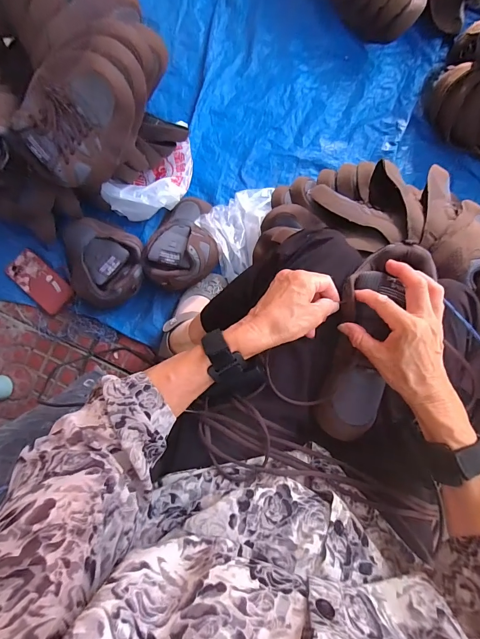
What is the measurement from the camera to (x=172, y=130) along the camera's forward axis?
74.8cm

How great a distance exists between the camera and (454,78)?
776 millimetres

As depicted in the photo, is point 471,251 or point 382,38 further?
point 382,38

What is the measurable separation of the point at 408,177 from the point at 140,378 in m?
0.852

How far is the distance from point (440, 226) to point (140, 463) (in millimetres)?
526

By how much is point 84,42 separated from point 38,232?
395 mm

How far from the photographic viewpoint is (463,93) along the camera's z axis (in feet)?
2.503

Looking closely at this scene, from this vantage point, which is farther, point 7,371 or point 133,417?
point 7,371

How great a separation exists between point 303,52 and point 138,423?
105.1cm

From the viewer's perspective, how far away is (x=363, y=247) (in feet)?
1.714

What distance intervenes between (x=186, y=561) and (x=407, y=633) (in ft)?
0.567

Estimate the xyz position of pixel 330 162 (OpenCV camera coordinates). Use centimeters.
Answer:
(22.6, -39.1, 81.6)

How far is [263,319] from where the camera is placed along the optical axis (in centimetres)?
31.6

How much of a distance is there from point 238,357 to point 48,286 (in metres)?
0.649

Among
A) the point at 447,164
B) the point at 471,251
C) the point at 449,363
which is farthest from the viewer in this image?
the point at 447,164

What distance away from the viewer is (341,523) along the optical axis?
1.052 ft

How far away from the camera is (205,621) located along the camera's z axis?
0.191 meters

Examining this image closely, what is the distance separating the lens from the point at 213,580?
0.218m

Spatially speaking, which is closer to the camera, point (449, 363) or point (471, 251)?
point (449, 363)

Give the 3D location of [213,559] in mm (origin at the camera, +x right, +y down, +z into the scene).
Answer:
(-19, 172, 235)

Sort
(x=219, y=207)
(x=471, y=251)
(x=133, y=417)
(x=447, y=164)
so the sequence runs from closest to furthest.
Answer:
(x=133, y=417)
(x=471, y=251)
(x=219, y=207)
(x=447, y=164)

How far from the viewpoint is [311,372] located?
1.270 feet

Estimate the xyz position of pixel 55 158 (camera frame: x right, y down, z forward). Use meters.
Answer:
(-0.312, -0.272, 0.554)
